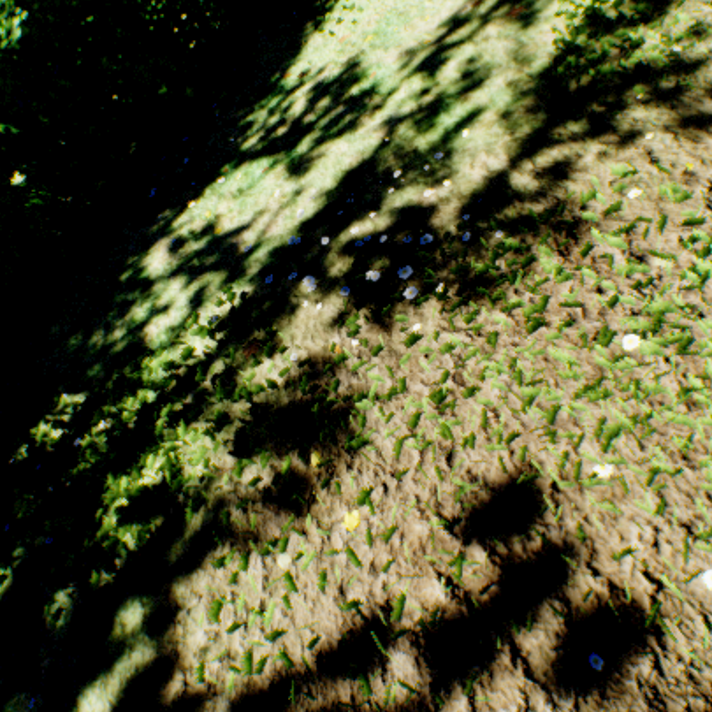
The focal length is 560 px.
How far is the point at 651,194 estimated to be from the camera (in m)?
3.12

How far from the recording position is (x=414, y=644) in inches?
106

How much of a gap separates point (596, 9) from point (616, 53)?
487 millimetres

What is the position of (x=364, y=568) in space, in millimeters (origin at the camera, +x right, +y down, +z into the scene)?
(37, 1031, 2942)

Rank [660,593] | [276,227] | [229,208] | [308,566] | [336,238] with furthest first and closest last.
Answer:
[229,208] > [276,227] > [336,238] > [308,566] > [660,593]

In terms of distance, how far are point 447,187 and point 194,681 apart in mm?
3300

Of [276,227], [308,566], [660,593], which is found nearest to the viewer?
[660,593]

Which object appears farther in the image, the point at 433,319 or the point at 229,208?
the point at 229,208

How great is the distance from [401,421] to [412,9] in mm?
4471

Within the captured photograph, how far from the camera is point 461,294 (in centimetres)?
336

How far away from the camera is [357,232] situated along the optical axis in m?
4.10

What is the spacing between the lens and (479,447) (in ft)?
9.56

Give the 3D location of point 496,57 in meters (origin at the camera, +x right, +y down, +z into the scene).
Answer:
(1.13, -2.42, 4.32)

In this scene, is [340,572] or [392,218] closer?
[340,572]

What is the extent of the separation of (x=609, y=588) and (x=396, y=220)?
8.34ft

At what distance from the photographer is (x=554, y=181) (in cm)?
348

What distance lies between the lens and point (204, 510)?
3.52 meters

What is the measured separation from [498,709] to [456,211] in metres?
2.69

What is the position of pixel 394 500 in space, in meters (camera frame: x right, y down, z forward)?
(0.19, 0.72, 3.01)

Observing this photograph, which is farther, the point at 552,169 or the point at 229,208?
the point at 229,208

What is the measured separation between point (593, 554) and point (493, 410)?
2.52 ft

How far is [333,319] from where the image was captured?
3.80 meters

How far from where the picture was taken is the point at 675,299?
2739 millimetres
